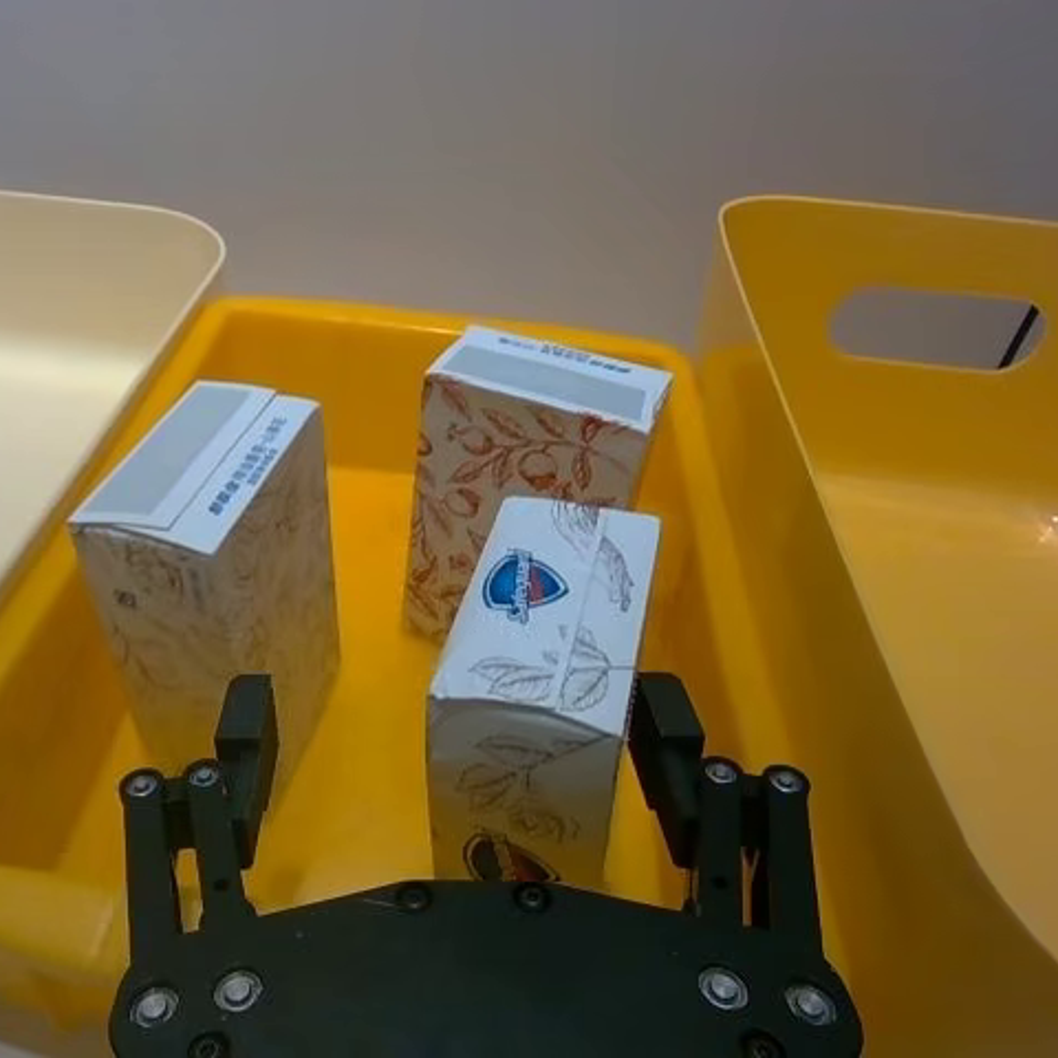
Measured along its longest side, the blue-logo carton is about 2.8 inches.
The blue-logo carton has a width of 1.3 inches.
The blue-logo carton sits 6.1 inches from the camera.
